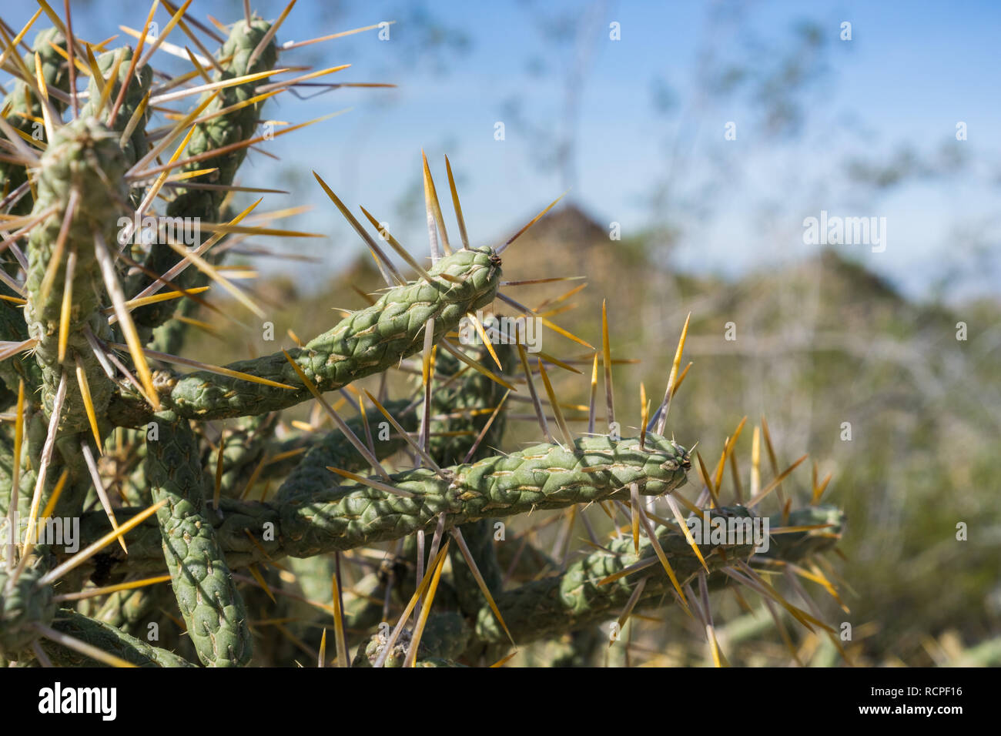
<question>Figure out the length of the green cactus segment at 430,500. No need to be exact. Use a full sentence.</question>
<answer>The maximum extent of the green cactus segment at 430,500 is roughly 13 centimeters.</answer>
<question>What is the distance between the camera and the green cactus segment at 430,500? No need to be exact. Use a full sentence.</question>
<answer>From the lens, the green cactus segment at 430,500 is about 22 centimeters away.</answer>
